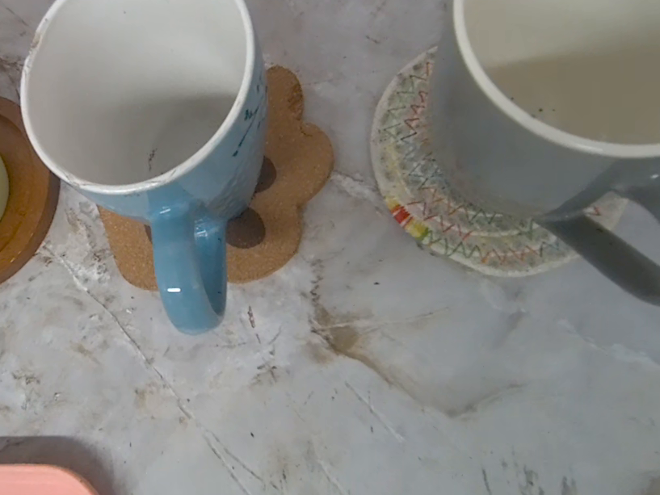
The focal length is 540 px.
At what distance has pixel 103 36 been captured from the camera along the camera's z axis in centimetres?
19.1

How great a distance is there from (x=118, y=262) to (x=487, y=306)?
17.0 centimetres

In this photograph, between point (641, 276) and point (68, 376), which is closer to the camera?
point (641, 276)

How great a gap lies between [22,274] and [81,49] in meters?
0.13

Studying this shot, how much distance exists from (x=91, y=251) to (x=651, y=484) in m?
0.25

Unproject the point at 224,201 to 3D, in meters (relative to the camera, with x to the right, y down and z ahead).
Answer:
(-0.041, -0.016, 0.204)

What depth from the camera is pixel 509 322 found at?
0.26 m

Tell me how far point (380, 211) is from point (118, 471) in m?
0.17

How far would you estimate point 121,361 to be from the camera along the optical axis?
0.831ft

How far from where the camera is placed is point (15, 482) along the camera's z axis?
0.779 feet

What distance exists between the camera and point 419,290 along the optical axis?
26.1 centimetres

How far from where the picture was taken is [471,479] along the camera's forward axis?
24.5 cm

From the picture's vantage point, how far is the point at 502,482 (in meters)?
0.24

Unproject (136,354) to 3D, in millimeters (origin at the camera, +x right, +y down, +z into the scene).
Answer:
(-95, 50, 254)

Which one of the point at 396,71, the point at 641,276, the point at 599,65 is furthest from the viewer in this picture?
the point at 396,71

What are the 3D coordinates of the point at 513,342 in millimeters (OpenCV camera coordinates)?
(71, 37, 257)

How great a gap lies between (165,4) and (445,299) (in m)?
0.17

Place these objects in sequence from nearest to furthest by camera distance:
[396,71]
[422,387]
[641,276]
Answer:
[641,276], [422,387], [396,71]

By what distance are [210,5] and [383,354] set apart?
0.508ft

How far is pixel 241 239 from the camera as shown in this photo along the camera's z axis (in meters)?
0.26

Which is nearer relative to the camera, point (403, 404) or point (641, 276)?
point (641, 276)

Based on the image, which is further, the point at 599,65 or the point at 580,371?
the point at 580,371

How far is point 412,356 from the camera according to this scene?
255mm
